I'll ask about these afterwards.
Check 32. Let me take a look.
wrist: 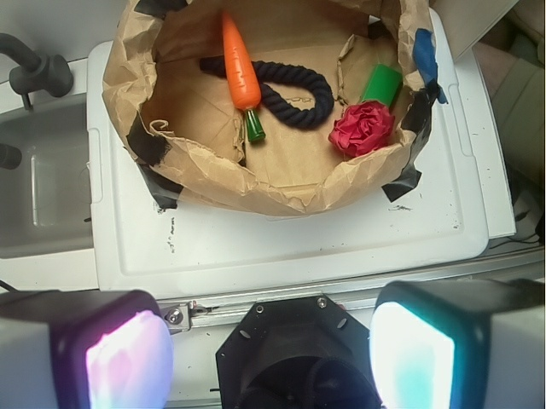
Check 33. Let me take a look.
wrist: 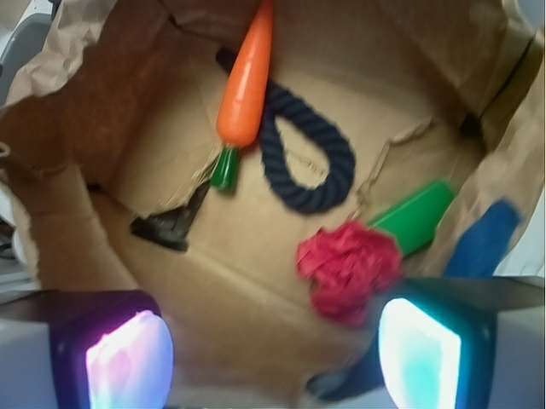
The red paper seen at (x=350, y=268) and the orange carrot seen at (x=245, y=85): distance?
~13 centimeters
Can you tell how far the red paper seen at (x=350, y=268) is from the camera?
~16 centimeters
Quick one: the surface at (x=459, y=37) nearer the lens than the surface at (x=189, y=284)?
Yep
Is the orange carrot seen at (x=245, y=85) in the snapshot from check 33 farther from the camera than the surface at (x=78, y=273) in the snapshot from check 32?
Nope
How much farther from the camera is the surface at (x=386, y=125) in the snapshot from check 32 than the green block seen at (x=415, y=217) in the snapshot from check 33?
6 centimeters
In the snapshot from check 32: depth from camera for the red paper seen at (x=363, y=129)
~24 centimeters
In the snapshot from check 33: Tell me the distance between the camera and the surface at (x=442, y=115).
~19 centimeters
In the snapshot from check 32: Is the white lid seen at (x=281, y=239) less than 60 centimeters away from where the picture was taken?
Yep
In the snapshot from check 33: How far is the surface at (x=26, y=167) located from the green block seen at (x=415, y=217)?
~22 centimeters
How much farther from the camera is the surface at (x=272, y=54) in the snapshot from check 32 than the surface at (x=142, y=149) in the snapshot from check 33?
7 centimeters
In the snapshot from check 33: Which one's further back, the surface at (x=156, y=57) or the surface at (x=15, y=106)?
The surface at (x=156, y=57)
